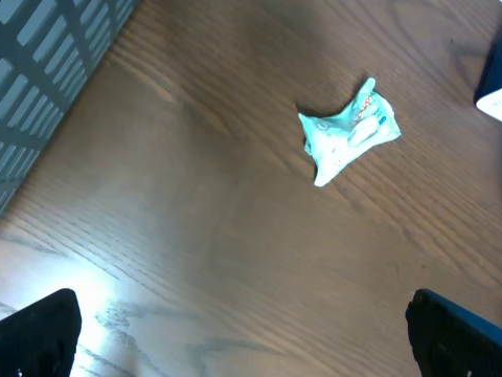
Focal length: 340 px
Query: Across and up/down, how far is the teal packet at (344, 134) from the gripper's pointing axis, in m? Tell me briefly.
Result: Move 0.111 m to the right and 0.034 m down.
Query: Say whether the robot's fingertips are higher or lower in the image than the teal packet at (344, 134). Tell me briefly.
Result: The robot's fingertips are lower in the image.
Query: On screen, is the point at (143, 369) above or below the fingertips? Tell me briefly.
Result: In the shot, the point at (143, 369) is below the fingertips.
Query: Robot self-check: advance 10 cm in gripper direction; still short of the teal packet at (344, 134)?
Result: yep
